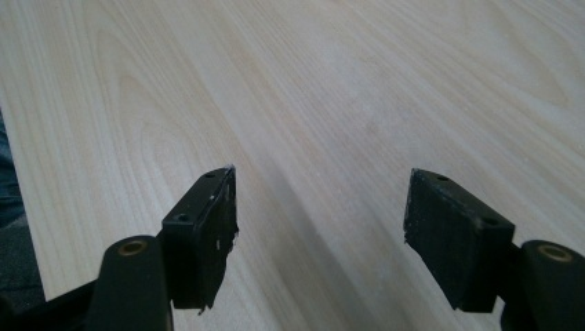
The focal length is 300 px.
**Question:** Which has the larger depth value, the spot at (484, 192) or the spot at (195, 273)?
**Answer:** The spot at (484, 192)

**Question:** Camera-to-spot at (569, 102) range (inches)?
**Answer:** Roughly 5.2 in

**Question:** Please verify whether the lens is less than 3.3 in from the spot at (42, 75).
**Answer:** No

**Question:** Quick one: depth of the spot at (112, 31) (inches)?
**Answer:** Roughly 7.3 in

**Question:** Report the depth value at the spot at (53, 221). Answer in inches.
**Answer:** Roughly 5.7 in

**Question:** Where along the depth axis is the spot at (265, 219), counting from the camera (inches)?
**Answer:** Roughly 5.1 in

**Question:** Estimate the true distance between the spot at (265, 219) and the spot at (195, 273). Answer in inches.
**Answer:** Roughly 2.5 in

**Question:** From the spot at (569, 102), how far is the spot at (112, 31) (inches)?
**Answer:** Roughly 9.7 in

